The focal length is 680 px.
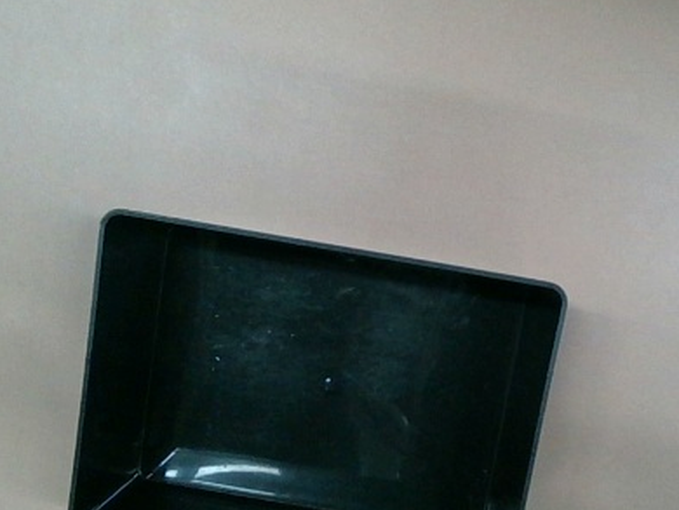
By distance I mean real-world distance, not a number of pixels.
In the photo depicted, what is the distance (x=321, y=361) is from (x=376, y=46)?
10.32 inches

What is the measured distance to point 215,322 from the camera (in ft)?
1.893

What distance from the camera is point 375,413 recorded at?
56.4 cm

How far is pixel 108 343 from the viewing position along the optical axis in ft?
1.663

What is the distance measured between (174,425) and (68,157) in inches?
9.41

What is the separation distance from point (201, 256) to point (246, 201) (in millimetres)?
60

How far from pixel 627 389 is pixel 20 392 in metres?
0.516

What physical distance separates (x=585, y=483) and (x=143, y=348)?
387 mm

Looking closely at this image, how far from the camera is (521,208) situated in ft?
1.793

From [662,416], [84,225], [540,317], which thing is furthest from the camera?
[84,225]

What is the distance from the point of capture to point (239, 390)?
22.72 inches

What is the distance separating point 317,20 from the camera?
0.562 m

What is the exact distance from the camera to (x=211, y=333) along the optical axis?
578 millimetres

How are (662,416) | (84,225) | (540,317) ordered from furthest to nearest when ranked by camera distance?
(84,225), (662,416), (540,317)

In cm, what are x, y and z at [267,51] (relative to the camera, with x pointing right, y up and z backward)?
(-5.7, 16.4, -56.7)

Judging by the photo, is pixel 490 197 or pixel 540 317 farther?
pixel 490 197

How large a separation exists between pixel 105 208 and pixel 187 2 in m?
0.179

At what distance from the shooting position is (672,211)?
53.2 centimetres

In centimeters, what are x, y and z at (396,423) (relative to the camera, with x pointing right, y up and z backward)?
(4.8, -14.3, -56.2)

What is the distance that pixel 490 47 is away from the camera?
54.7 centimetres

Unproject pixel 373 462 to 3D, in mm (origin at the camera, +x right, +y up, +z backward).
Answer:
(29, -177, -566)

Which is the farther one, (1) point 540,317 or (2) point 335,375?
(2) point 335,375
